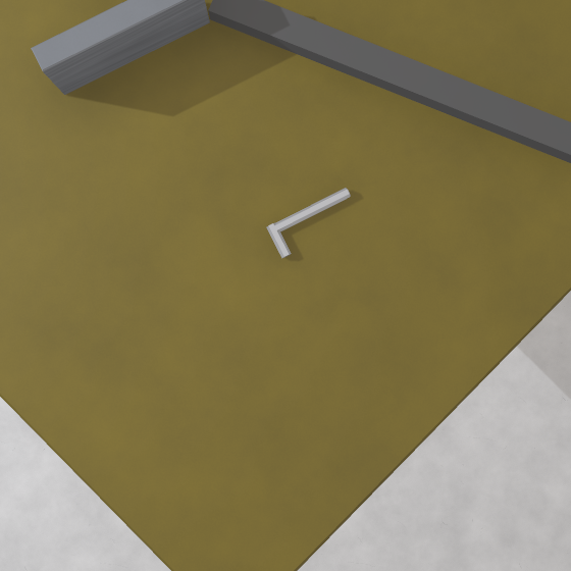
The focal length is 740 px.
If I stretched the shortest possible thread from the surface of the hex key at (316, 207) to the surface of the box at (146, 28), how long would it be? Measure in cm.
13.5
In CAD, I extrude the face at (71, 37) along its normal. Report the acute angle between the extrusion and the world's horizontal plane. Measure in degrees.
90
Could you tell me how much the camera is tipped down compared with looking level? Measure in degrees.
87
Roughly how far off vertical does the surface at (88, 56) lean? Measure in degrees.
0
